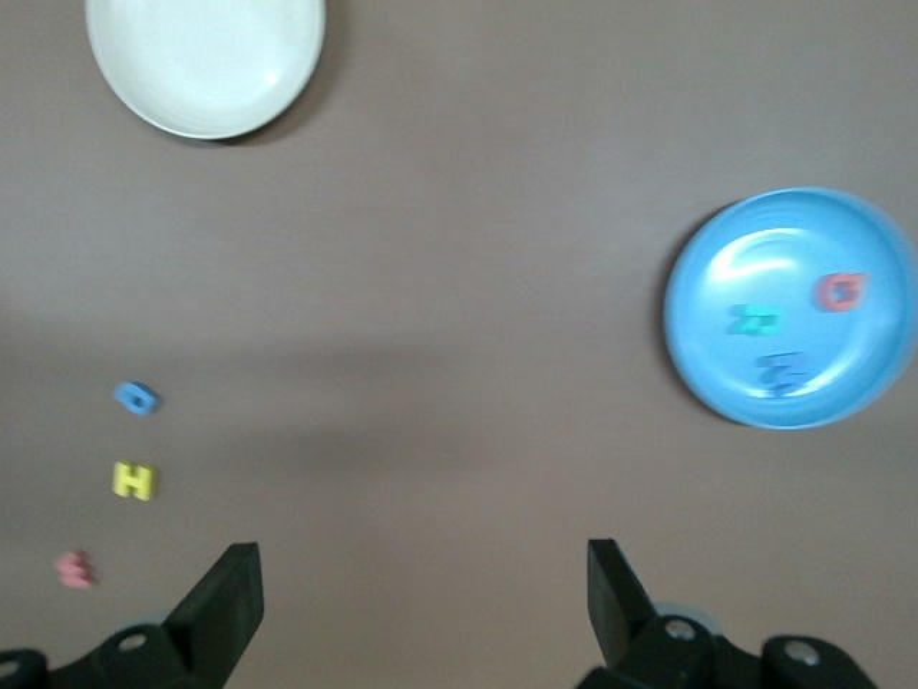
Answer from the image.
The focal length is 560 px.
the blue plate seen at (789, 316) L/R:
right
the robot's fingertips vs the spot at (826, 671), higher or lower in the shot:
higher
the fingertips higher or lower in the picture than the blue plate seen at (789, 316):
lower
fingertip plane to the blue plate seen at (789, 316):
12.2 in
